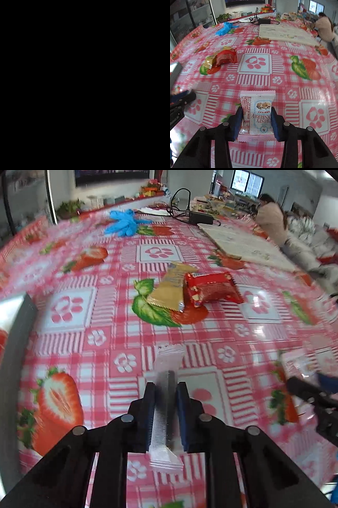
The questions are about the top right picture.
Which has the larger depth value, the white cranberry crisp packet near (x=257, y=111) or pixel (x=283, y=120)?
white cranberry crisp packet near (x=257, y=111)
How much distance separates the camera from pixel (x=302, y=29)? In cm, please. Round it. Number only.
30
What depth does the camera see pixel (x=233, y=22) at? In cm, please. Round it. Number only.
40
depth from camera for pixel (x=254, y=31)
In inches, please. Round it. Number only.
12
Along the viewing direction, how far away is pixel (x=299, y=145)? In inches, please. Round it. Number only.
3
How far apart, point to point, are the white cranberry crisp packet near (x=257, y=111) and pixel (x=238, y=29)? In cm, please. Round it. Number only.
41
